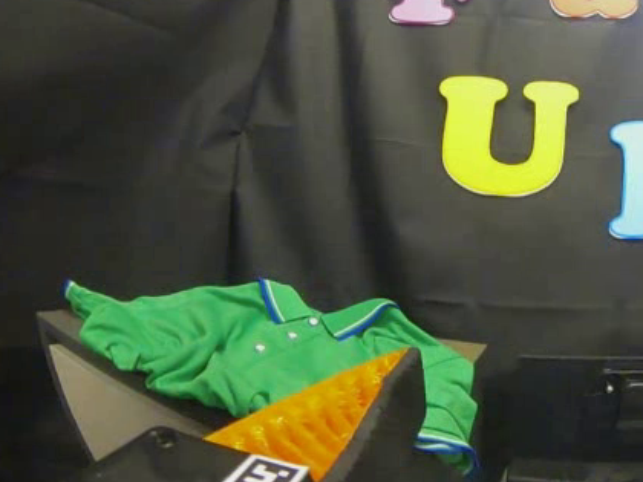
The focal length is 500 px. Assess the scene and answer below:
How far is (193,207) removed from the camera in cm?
116.2

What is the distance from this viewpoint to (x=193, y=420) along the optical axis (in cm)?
33.8

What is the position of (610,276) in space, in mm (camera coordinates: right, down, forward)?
(594, 102, 931)

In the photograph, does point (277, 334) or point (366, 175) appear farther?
point (366, 175)

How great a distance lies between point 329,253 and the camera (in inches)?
46.70

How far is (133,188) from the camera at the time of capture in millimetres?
1046

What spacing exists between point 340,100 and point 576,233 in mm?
665

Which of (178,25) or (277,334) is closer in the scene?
(277,334)

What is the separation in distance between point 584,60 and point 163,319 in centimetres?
109.7

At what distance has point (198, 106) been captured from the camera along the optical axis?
45.43 inches

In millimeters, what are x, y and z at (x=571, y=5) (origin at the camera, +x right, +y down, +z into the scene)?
(590, -689, 1017)

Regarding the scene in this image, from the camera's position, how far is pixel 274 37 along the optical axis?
124.7 cm

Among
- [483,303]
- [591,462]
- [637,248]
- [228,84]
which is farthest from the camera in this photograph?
[228,84]

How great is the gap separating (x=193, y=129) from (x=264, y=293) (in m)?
0.701

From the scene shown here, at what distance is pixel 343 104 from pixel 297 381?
0.951 meters

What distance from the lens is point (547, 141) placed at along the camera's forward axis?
3.384 ft

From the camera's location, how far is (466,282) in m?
1.079

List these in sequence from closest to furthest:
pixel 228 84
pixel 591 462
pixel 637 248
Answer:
pixel 591 462
pixel 637 248
pixel 228 84

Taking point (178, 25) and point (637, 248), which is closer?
point (637, 248)

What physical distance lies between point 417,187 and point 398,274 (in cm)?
23.3

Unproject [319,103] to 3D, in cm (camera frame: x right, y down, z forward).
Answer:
(-1.9, -37.1, 118.8)

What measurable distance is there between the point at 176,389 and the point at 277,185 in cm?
90.2

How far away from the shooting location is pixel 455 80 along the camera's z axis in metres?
1.125
